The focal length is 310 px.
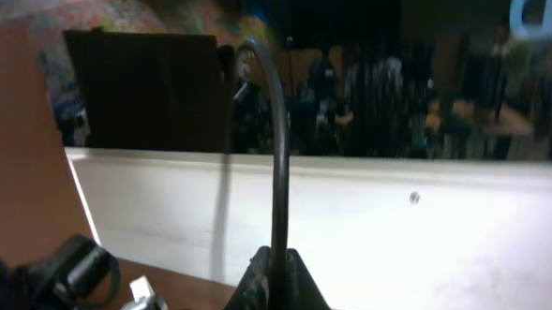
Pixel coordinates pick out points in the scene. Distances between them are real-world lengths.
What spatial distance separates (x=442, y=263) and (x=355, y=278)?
19.4cm

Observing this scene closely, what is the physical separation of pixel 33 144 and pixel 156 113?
0.391m

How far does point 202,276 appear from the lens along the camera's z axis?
3.061ft

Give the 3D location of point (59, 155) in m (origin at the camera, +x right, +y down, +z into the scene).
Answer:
(-0.695, 0.000, 0.982)

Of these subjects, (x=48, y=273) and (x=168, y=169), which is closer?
(x=48, y=273)

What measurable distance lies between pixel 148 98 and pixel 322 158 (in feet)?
2.530

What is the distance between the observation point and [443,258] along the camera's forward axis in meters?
0.611

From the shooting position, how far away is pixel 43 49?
3.320 ft

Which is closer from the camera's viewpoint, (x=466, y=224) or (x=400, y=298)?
(x=466, y=224)

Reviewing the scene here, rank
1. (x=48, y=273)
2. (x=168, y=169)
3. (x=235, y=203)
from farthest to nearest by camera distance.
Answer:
(x=168, y=169) → (x=235, y=203) → (x=48, y=273)

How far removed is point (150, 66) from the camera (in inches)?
43.69

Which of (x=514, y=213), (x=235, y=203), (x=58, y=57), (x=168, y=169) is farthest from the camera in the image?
(x=58, y=57)

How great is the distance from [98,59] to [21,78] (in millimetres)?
243

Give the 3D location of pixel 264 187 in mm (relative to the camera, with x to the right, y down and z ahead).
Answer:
(-26, 79, 739)

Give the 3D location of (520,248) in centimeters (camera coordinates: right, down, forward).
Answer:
(44.9, 17.2, 54.7)

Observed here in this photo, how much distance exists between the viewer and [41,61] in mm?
1030

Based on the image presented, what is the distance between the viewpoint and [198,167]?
806 mm

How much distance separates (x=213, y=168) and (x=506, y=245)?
2.125ft

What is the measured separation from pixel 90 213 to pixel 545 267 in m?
1.259

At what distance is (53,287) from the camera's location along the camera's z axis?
0.358 meters

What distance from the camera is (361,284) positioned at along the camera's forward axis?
710mm

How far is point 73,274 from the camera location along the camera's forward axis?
37.5 centimetres

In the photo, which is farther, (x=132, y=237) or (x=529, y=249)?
(x=132, y=237)
